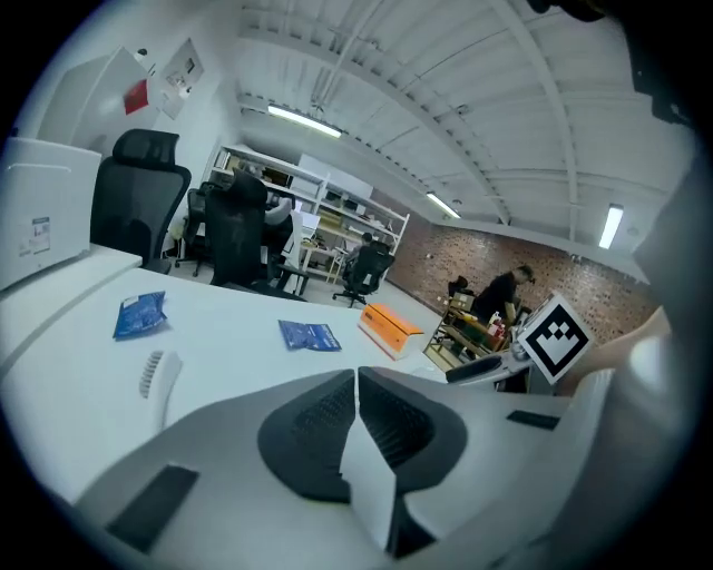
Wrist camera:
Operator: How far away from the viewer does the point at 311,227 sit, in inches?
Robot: 126.9 inches
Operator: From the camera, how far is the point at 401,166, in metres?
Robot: 4.470 metres
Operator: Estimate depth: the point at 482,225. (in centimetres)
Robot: 525.0 centimetres
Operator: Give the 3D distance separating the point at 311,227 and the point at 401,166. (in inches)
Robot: 141.4 inches
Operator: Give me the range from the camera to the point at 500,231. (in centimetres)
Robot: 469.1 centimetres
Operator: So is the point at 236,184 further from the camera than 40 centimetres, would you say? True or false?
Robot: True
